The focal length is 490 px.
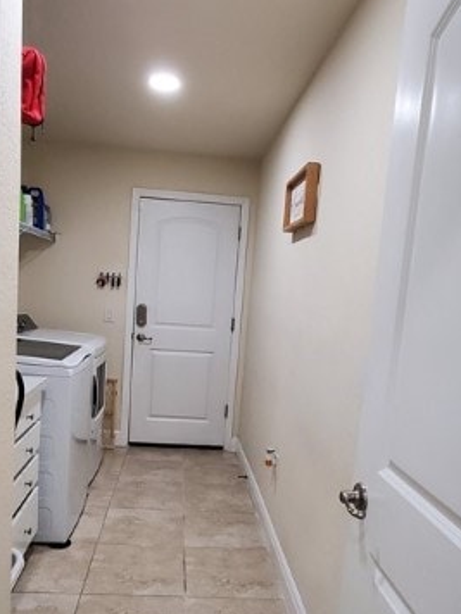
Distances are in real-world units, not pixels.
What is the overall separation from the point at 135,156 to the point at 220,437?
2373 millimetres

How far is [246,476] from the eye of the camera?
3466 millimetres

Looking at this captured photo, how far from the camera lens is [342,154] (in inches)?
73.4

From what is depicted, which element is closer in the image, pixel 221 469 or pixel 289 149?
pixel 289 149

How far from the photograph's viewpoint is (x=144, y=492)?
307cm

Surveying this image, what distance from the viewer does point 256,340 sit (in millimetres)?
3521

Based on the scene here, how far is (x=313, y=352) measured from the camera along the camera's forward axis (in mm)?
2005

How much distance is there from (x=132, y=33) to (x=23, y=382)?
5.01 ft

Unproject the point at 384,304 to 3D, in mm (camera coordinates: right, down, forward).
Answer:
(315, 5, 1021)

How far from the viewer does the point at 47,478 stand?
7.49 ft

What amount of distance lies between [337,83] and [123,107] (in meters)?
1.50

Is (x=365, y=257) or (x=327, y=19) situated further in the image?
(x=327, y=19)

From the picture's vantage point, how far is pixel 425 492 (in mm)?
780

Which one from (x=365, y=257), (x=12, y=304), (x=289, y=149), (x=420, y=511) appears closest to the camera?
(x=420, y=511)

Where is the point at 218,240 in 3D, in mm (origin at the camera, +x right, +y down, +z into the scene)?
(-109, -493, 4003)

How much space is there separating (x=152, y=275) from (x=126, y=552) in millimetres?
2212

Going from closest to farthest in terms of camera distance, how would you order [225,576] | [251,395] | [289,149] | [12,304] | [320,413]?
[12,304]
[320,413]
[225,576]
[289,149]
[251,395]

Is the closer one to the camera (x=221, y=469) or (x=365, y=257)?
(x=365, y=257)

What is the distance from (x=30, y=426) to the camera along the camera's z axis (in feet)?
6.76

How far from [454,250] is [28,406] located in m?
1.83

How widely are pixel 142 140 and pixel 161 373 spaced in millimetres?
1788

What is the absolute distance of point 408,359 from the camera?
893mm

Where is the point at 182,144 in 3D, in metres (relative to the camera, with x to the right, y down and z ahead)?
(-0.36, -1.15, 3.69)
